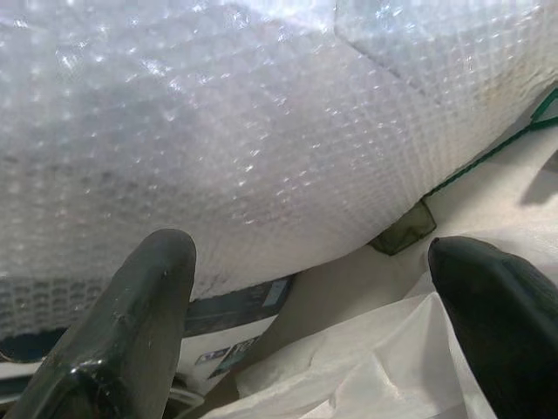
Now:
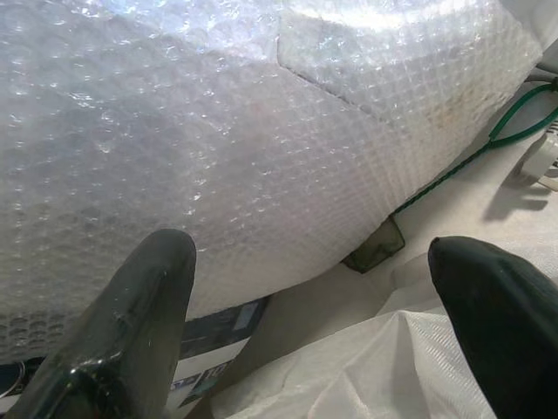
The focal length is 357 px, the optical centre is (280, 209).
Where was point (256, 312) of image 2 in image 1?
[285, 289]
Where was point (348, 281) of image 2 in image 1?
[376, 263]
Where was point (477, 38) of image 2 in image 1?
[536, 7]
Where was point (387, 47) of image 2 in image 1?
[442, 17]
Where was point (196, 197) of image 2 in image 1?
[248, 168]
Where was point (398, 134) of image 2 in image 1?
[445, 110]
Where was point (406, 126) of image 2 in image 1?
[453, 101]
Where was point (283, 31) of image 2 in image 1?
[342, 0]
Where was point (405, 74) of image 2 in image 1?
[458, 46]
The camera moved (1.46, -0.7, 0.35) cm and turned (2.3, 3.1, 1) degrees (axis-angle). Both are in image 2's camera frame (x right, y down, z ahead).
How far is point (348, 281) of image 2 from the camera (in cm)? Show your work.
Match in image 1: (376, 263)
Lens distortion: small
Without the rotation = (376, 263) rotated by (-2.3, -3.1, -1) degrees = (357, 275)
Parallax in x = 357 - 348 = 9 px, too small to triangulate
Depth by eye ≈ 49.5 cm
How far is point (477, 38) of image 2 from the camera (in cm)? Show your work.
Match in image 1: (536, 7)
Lens distortion: small
Without the rotation = (536, 7) rotated by (-2.3, -3.1, -1) degrees = (500, 28)
Parallax in x = 500 - 477 = 23 px
Pixels from centre = 500 - 280 = 220 px
Depth = (focal length · move right - pixels from centre · move ahead) / parallax = (357 · 1.46 - 220 · 0.35) / 23 = (521.22 - 77) / 23 = 444.22 / 23 = 19.3 cm
